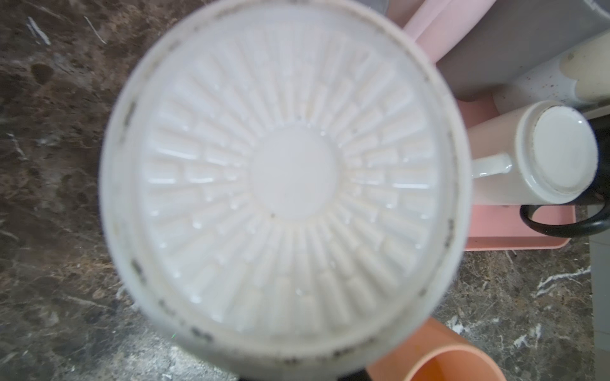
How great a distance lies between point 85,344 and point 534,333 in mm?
470

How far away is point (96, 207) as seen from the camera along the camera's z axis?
0.185m

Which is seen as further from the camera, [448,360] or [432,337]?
[448,360]

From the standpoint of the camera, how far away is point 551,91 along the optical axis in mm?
216

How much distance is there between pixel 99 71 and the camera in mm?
192

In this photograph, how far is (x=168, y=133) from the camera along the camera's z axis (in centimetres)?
4.7

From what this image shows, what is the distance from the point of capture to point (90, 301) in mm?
180

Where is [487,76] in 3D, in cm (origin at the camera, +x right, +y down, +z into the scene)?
(19.0, -10.9, 22.1)

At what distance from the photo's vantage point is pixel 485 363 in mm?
139

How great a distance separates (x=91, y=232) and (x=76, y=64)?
0.140m

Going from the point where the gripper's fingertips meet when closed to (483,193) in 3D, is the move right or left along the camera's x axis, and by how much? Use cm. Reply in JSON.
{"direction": "right", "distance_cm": 17.9}

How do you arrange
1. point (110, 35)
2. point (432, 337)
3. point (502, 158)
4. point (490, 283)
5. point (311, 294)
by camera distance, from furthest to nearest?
1. point (490, 283)
2. point (110, 35)
3. point (502, 158)
4. point (432, 337)
5. point (311, 294)

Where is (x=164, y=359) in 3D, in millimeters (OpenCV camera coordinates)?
(-123, 141, 187)

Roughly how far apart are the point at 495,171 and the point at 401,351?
154 mm

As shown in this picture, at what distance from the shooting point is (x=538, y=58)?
0.605 ft

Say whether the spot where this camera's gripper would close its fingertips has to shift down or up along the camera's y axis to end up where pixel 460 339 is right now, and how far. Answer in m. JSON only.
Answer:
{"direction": "down", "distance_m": 0.042}

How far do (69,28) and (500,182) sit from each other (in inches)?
15.94

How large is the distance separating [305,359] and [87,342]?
0.800 feet

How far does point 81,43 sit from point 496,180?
39.0cm

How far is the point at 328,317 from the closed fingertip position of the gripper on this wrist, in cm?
5.7

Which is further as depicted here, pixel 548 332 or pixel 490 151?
pixel 548 332

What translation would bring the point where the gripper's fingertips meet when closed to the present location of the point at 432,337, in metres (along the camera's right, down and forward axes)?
(0.086, 0.043, 0.048)

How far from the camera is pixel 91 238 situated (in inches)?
7.21

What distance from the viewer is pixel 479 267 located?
24.9 cm

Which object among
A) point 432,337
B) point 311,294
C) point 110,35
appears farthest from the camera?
point 110,35

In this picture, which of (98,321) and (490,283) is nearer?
(98,321)

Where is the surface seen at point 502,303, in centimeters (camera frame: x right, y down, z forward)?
(23.4, 12.7, 25.1)
